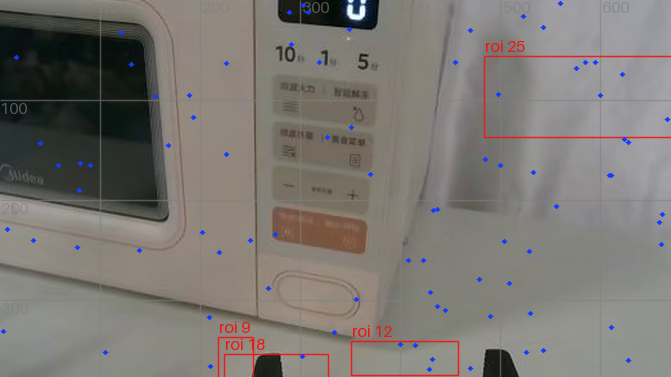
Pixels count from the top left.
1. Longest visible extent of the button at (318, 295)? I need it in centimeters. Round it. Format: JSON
{"value_cm": 6}
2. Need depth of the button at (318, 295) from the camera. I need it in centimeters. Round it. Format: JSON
{"value_cm": 33}
